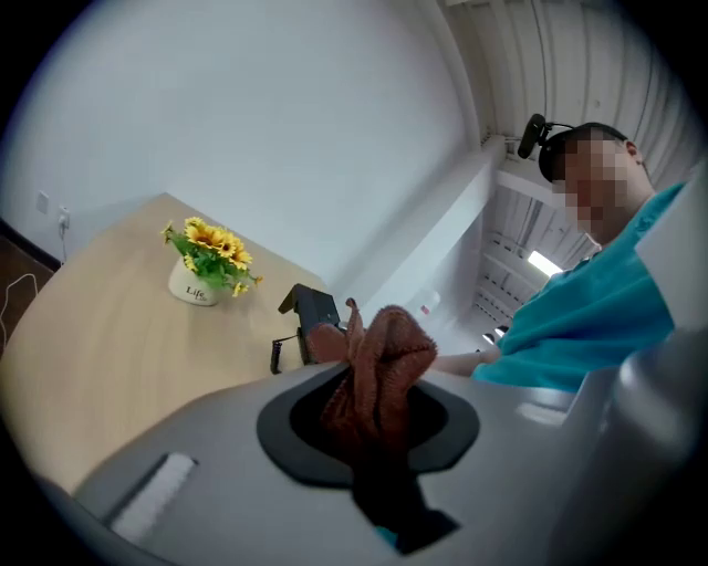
<question>Checking: how far is the point at column 456, row 293 from my camera right now (centimeters)?</question>
<answer>The point at column 456, row 293 sits 326 centimetres from the camera.</answer>
<question>which one is more distant the phone at column 310, row 305 or the cloth at column 376, row 371</question>
<answer>Given the phone at column 310, row 305 and the cloth at column 376, row 371, the farther one from the lens is the phone.</answer>
<question>Tell me how far into the scene the point at column 382, row 281 sits, measured from the camera. (in centimeters)</question>
<answer>The camera is separated from the point at column 382, row 281 by 122 centimetres.</answer>
<question>what depth is the point at column 441, row 285 at
(in centimeters)</question>
<answer>The point at column 441, row 285 appears at a camera distance of 255 centimetres.</answer>
